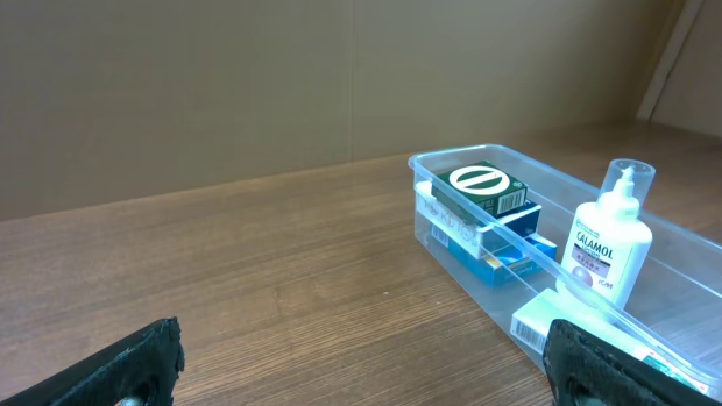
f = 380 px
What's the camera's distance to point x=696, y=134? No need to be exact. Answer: 82cm
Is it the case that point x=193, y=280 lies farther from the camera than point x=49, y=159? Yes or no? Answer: no
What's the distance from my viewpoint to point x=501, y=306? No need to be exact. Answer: 32cm
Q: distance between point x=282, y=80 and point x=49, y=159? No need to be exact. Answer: 33cm
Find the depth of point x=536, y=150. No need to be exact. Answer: 73cm
